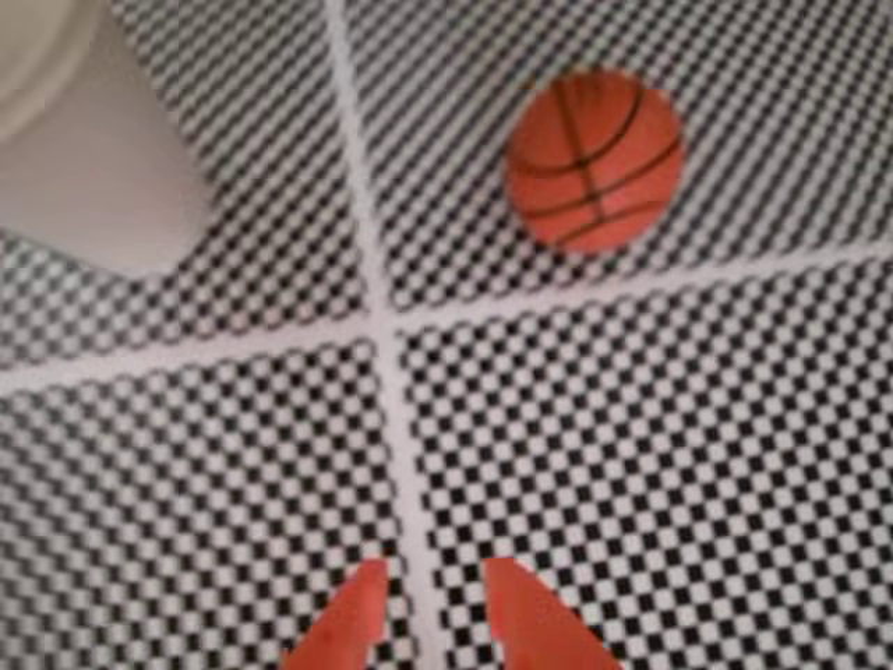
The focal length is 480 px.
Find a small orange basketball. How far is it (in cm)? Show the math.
Pixel: (596, 159)
Opposite edges: (516, 124), (669, 201)
Span in pixels = sqrt((669 - 516)^2 + (201 - 124)^2) = 171 px
Physical span: about 5.4 cm
Distance from the camera = focal length * physical span / span in pixels = 480 * 5.4 / 171 = 15.2 cm
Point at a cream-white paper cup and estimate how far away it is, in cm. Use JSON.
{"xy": [84, 155], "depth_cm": 12.3}
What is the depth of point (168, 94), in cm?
19.3
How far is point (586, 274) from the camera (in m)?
0.187
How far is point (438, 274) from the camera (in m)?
0.185
